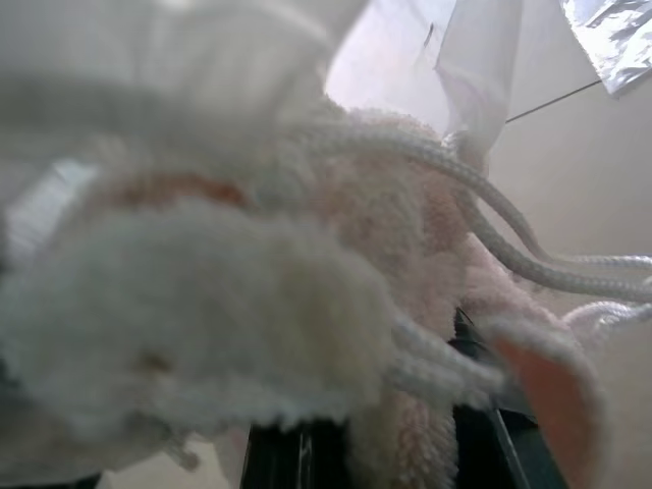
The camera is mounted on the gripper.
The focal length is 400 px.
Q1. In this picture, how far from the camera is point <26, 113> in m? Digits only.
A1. 0.098

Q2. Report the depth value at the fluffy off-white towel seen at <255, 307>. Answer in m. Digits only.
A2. 0.051

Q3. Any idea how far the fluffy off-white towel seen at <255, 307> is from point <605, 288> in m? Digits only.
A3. 0.091

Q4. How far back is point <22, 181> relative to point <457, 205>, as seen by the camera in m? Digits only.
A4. 0.026

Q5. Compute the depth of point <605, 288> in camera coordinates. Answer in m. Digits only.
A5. 0.098

